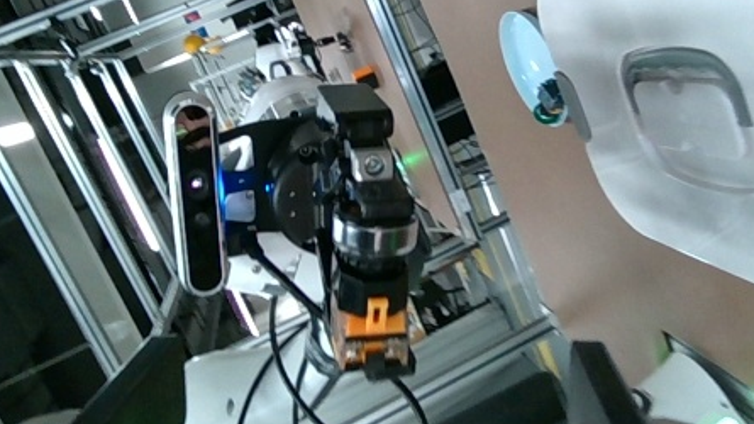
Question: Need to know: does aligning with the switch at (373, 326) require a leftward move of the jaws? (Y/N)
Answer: Y

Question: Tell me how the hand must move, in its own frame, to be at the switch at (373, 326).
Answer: left by 12 mm, down by 51 mm, forward by 129 mm

